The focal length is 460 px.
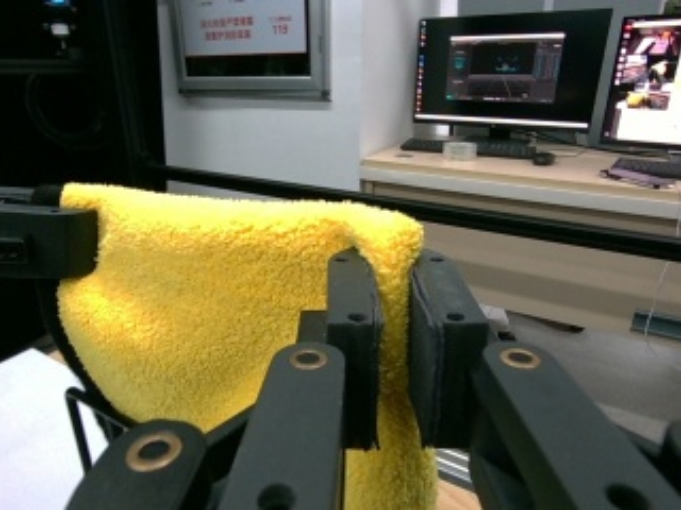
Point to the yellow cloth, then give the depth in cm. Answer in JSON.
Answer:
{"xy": [216, 287], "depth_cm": 13.3}

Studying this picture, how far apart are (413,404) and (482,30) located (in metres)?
1.707

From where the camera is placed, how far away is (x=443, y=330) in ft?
0.241

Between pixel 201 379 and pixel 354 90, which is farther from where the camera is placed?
pixel 354 90

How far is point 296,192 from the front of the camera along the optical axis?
1.234 meters

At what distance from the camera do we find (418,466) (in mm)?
95

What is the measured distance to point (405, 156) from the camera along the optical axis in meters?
1.477

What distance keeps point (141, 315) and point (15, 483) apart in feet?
1.527

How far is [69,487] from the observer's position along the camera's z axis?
461 mm

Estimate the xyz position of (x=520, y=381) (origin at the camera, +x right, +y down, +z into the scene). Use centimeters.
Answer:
(2.5, 1.7, 6.3)

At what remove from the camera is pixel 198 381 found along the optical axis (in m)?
0.142

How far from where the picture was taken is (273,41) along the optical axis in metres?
1.437

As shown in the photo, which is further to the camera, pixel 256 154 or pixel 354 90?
pixel 256 154

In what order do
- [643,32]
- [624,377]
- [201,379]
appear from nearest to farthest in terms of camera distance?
[201,379]
[643,32]
[624,377]

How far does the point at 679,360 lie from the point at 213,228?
2.017 m

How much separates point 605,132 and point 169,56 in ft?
4.790

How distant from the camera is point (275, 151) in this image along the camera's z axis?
1574 millimetres

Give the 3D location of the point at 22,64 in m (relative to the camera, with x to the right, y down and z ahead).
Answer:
(-0.883, -0.529, 1.275)
